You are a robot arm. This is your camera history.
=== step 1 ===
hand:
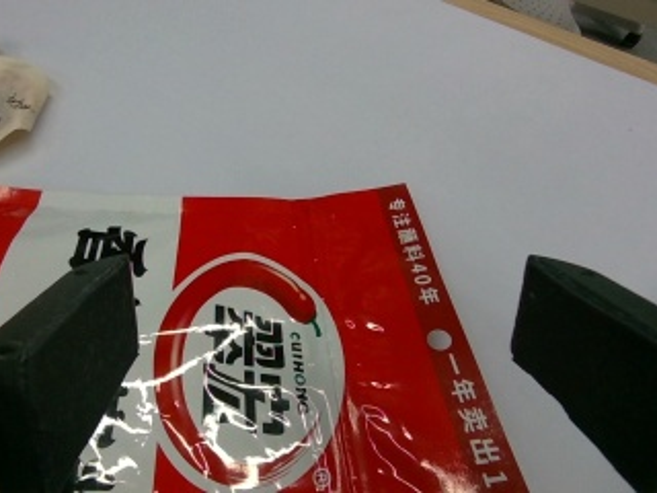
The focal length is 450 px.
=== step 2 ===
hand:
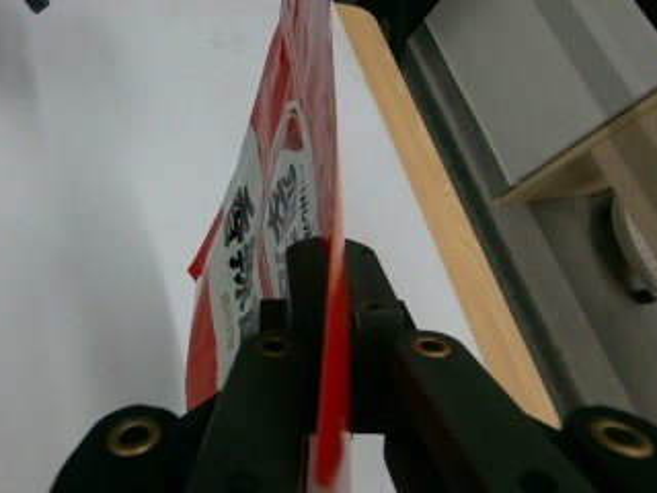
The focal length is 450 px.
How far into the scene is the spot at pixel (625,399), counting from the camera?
Roughly 144.1 centimeters
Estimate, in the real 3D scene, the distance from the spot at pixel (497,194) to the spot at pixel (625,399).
Roughly 73.6 centimeters
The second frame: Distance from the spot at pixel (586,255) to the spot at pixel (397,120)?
Roughly 140.0 centimeters
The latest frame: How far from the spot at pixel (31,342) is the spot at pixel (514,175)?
Roughly 152.8 centimeters
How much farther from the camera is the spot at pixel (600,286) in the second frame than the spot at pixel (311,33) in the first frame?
133.1 centimeters
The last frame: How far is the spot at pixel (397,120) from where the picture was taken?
Roughly 56.7 centimeters
